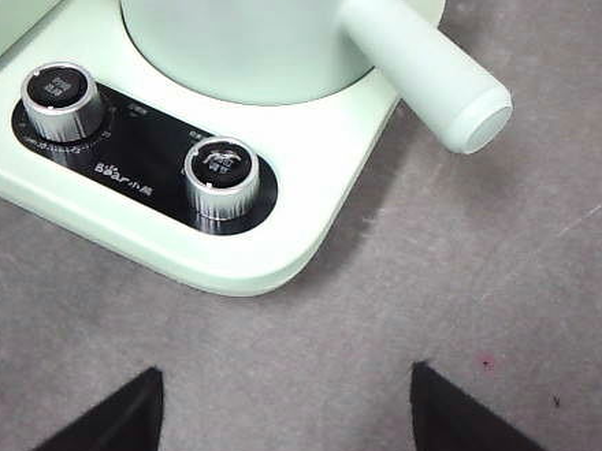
Left or right: which way must the jaws travel to line up with the steamer at (249, 23)? Answer: Relative to my fingers, the steamer at (249, 23) is on my left.
What is the projected distance from the fingertips to the steamer at (249, 23) along the approach direction in metres? Roughly is fine. Answer: The forward distance from the fingertips along the gripper's axis to the steamer at (249, 23) is 0.18 m.
